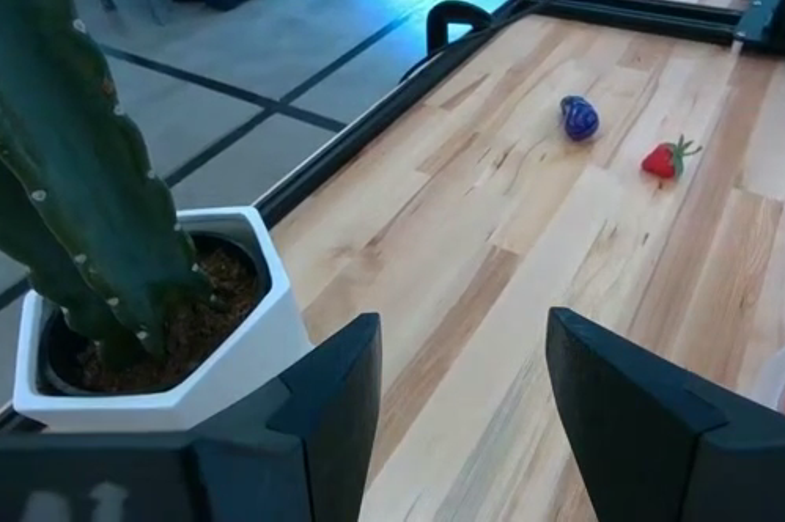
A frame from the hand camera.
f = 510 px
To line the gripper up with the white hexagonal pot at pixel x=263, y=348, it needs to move 3 inches left.
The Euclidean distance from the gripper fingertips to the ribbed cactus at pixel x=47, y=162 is 6 inches.
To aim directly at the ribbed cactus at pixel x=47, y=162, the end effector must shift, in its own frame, up.
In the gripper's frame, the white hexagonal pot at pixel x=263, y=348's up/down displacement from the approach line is 3 inches down.
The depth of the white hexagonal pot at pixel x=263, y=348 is 10 inches.
